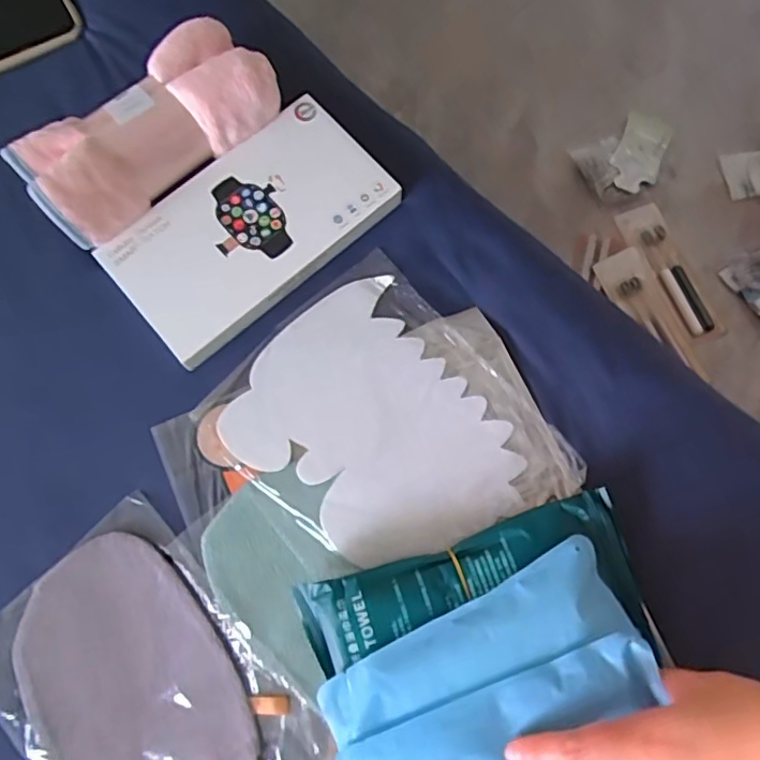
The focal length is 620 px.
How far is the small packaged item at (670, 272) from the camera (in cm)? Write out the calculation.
Opposite edges: (633, 209), (703, 336)
True span: about 22.1 cm
Span in the image = sqrt((703 - 633)^2 + (336 - 209)^2) = 145 px
Distance = focal length * true span / span in the image = 620 * 22.1 / 145 = 94.5 cm
